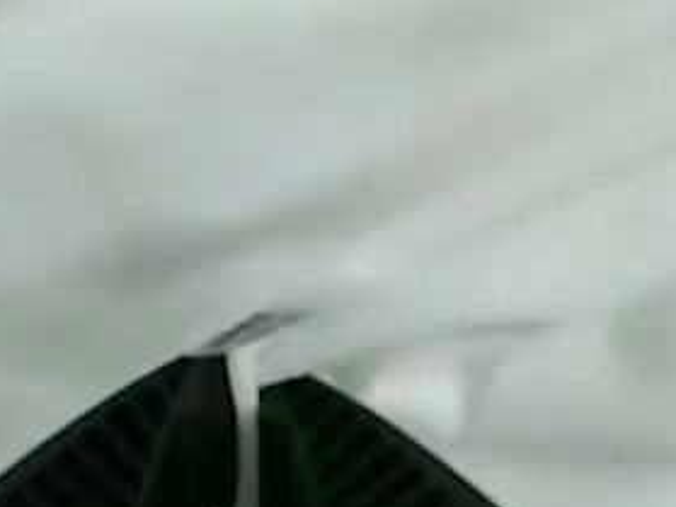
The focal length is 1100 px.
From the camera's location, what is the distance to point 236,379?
0.139 meters

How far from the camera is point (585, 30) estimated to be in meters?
0.135

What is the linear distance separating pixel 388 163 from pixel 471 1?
0.023m

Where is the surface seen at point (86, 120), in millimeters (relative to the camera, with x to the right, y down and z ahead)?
(-31, -16, 133)

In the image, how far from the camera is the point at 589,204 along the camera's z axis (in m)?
0.145

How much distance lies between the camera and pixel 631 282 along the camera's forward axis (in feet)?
0.487

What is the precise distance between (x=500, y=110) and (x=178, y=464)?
59mm

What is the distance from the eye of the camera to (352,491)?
11.5 centimetres

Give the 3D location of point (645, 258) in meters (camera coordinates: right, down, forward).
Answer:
(0.040, 0.001, 0.147)

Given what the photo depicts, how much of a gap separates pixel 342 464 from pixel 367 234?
0.036 meters

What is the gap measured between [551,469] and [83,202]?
76 millimetres

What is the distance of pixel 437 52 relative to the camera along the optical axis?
0.440 ft

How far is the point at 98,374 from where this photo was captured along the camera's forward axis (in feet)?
0.494

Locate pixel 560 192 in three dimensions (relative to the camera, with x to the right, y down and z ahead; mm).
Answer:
(29, -8, 144)

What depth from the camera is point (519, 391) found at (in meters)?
0.154

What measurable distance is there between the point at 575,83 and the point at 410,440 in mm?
49

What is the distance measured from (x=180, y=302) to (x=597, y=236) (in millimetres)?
56

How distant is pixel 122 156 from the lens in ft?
0.445
